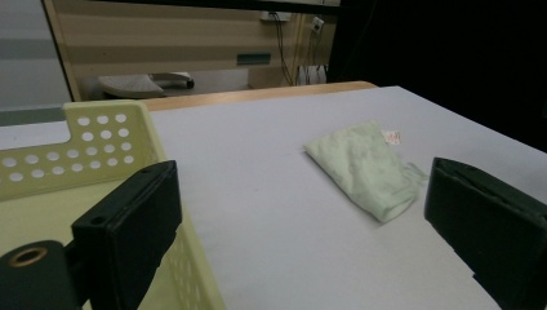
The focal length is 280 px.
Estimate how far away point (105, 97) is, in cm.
173.5
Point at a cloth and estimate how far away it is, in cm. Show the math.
Pixel: (352, 153)
Endpoints: (337, 132), (408, 207)
Size in pixels = sqrt((408 - 337)^2 + (207 - 132)^2) = 103 px
True size ≈ 12.9 cm
Depth = focal length * true size / size in pixels = 280 * 12.9 / 103 = 35.1 cm
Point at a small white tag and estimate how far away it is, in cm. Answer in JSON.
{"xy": [392, 134], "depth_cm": 45.7}
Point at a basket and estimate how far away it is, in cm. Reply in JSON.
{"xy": [59, 177], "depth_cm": 26.3}
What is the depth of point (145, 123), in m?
0.242
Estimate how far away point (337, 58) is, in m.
1.581
